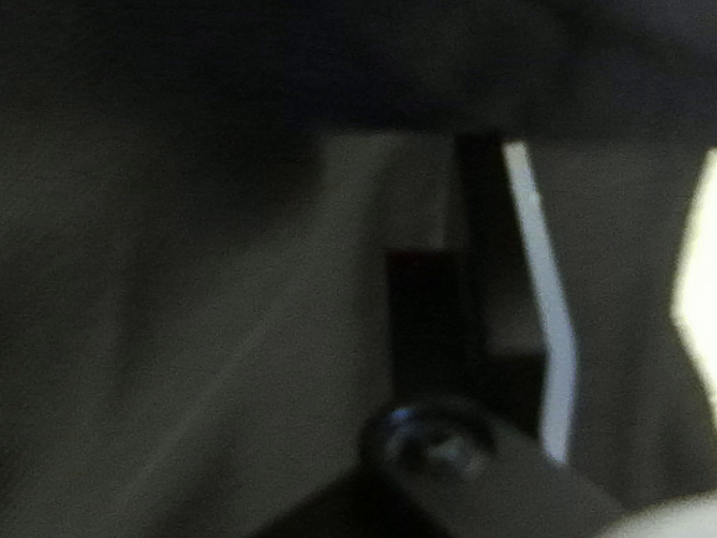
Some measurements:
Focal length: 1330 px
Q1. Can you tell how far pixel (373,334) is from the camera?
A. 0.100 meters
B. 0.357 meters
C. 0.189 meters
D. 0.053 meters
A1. C.

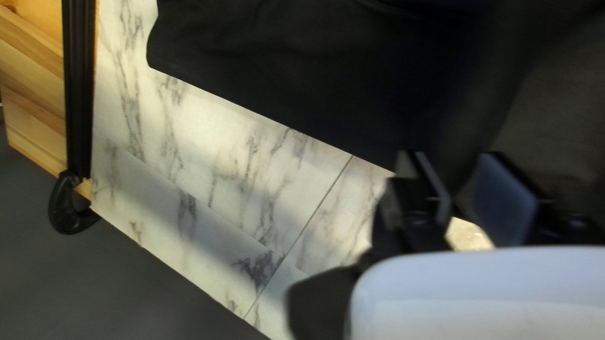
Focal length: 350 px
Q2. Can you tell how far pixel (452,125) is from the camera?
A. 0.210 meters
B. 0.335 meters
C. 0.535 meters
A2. A.

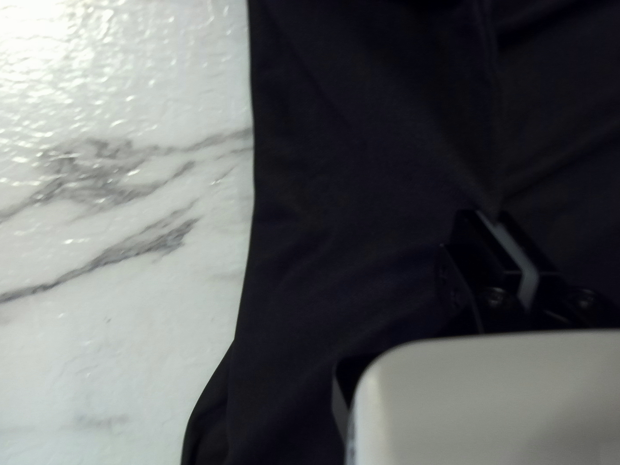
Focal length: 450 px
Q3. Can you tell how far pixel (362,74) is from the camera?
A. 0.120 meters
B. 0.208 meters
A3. B.

